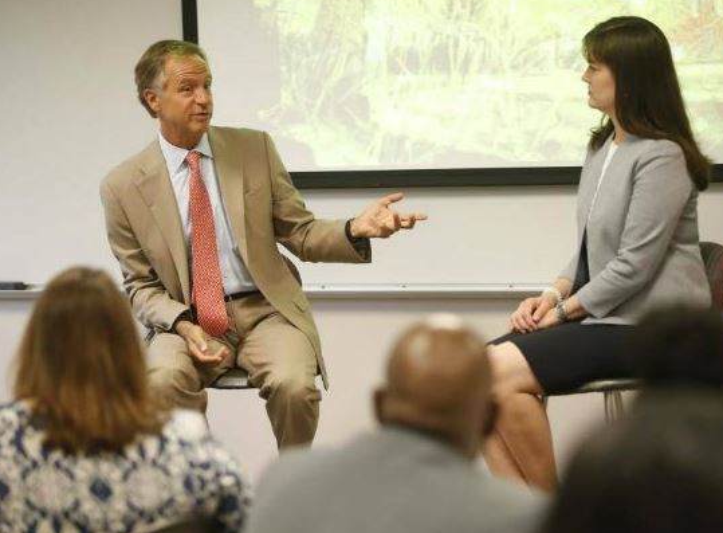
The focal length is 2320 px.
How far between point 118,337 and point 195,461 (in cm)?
23

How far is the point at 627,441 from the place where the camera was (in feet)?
7.04

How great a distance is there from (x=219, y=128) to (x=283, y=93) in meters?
1.42

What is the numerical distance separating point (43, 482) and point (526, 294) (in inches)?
183

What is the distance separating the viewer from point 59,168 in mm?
8672

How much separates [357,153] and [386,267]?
425 mm

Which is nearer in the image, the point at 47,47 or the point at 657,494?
the point at 657,494

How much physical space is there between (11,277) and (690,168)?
349 cm

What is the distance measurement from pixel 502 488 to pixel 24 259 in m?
6.10

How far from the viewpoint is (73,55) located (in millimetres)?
8597

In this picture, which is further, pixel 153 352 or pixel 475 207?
pixel 475 207

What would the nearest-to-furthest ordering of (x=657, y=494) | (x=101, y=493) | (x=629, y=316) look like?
1. (x=657, y=494)
2. (x=101, y=493)
3. (x=629, y=316)

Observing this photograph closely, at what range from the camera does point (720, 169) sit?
7.82 meters

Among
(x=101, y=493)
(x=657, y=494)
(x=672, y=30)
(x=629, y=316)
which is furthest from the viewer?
(x=672, y=30)

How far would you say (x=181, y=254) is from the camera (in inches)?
258

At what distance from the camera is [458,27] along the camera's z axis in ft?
26.4

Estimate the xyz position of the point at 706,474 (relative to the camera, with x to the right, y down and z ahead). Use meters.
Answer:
(0.31, 0.19, 2.09)

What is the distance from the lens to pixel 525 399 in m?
6.14

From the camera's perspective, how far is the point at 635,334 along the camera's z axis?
3035 millimetres

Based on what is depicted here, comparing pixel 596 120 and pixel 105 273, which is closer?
pixel 105 273

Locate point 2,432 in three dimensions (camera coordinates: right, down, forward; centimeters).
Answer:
(-56, 26, 360)

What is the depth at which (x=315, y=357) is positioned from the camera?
6.53m

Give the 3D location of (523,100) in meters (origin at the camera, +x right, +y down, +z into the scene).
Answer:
(0.56, -0.58, 8.04)
